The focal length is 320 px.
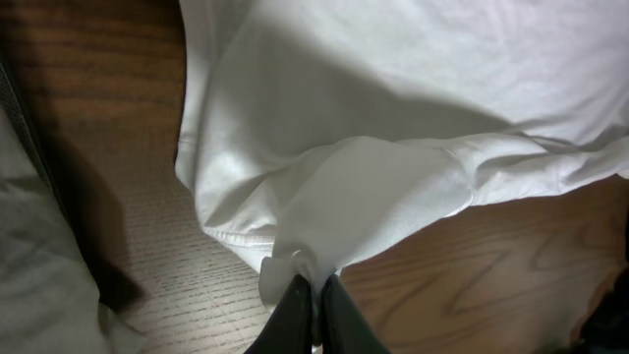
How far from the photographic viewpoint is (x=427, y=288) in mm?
333

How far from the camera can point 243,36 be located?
220 mm

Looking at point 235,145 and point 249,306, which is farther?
point 249,306

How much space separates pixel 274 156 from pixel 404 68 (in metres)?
0.138

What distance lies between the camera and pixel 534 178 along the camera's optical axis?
344 millimetres

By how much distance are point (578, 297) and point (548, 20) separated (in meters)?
0.386

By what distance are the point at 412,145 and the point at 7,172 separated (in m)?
0.269

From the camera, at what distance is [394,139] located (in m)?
0.287

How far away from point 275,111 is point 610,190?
1.620 feet

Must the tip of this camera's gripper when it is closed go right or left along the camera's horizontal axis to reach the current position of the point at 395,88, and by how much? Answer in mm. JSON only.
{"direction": "right", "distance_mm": 70}

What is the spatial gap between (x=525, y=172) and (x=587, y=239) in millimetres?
211

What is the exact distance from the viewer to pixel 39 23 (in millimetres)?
177

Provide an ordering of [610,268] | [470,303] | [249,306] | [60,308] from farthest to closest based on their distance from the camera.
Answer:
[610,268]
[470,303]
[249,306]
[60,308]

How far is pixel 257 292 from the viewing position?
25.7 cm

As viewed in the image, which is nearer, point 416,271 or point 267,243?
point 267,243

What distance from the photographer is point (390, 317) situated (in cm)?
31.9

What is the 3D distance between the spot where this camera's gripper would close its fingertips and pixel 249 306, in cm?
18.3

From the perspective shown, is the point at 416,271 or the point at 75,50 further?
the point at 416,271

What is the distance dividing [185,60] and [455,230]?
0.297m

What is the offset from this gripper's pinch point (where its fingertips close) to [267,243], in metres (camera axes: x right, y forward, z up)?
(-0.035, 0.142, -0.015)

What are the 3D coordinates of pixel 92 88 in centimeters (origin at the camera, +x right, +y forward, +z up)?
(-13.6, 19.1, 5.3)

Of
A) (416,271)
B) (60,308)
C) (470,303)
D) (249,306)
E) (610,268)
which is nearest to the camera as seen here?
(60,308)

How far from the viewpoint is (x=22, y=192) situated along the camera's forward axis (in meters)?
0.147

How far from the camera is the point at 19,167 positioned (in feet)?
0.484

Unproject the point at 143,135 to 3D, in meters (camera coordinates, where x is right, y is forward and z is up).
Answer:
(-0.112, 0.206, 0.027)

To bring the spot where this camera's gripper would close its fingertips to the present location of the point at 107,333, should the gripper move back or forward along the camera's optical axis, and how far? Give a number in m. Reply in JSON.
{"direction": "forward", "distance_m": 0.076}

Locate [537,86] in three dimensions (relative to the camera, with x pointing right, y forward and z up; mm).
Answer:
(241, 346, 100)
